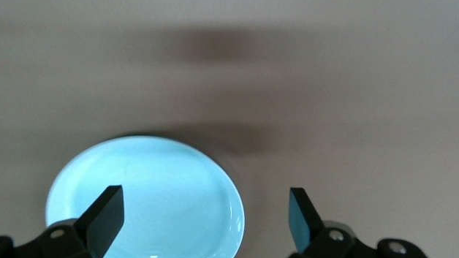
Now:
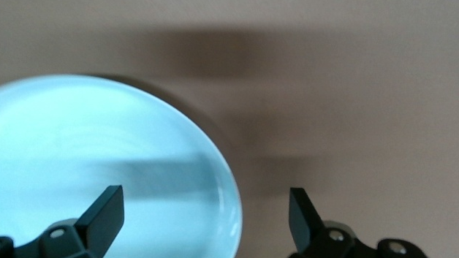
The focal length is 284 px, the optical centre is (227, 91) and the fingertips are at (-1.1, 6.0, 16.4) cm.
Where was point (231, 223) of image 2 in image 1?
[239, 223]
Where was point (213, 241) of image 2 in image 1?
[226, 235]
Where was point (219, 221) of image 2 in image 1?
[231, 221]
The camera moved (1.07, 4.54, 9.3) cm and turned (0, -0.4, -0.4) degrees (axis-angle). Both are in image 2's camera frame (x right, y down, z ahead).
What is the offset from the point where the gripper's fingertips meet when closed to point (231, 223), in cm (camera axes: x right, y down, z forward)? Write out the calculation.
Same point in image 1: (239, 223)
Lens distortion: small
Corrected for the turn = (239, 223) rotated by (0, 0.4, 0.4) degrees = (240, 223)
Disparity in x = 240 - 231 = 9 px, too small to triangulate
Estimated depth ≈ 18.6 cm
Right of the camera = (x - centre x) × depth / focal length = (231 - 227) × 18.6 / 284 = 0.3 cm
Down from the camera = (y - centre y) × depth / focal length = (223 - 91) × 18.6 / 284 = 8.6 cm
Offset = (right, down, depth) - fingertips = (0.3, 8.6, 18.6) - (-1.1, 6.0, 16.4) = (1.4, 2.6, 2.2) cm
Is that point where the fingertips would close? no
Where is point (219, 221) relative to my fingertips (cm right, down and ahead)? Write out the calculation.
Same point in image 1: (231, 221)
Lens distortion: small
Corrected for the turn = (231, 221) rotated by (0, 0.4, 0.4) degrees = (232, 221)
Disparity in x = 232 - 219 = 13 px
Pixels from centre = 232 - 227 = 5 px
Depth = (focal length × move right - pixels from centre × move ahead) / disparity = (284 × 1.07 - 5 × 9.3) / 13 = (303.88 - 46.5) / 13 = 257.38 / 13 = 19.8 cm
Right of the camera = (x - centre x) × depth / focal length = (219 - 227) × 19.8 / 284 = -0.6 cm
Down from the camera = (y - centre y) × depth / focal length = (221 - 91) × 19.8 / 284 = 9.1 cm
Offset = (right, down, depth) - fingertips = (-0.6, 9.1, 19.8) - (-1.1, 6.0, 16.4) = (0.5, 3.1, 3.4) cm
Is that point where the fingertips would close? no
